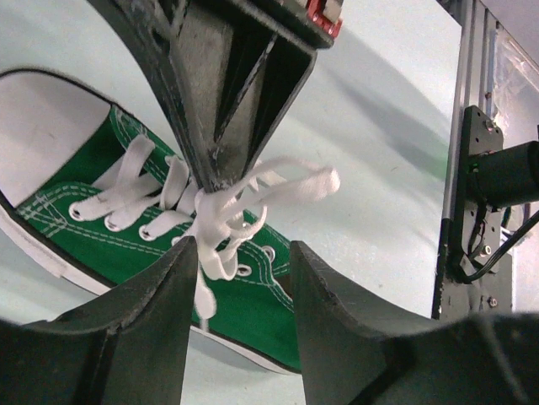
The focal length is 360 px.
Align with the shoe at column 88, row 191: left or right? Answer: left
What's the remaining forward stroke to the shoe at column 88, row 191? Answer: 1.3 inches
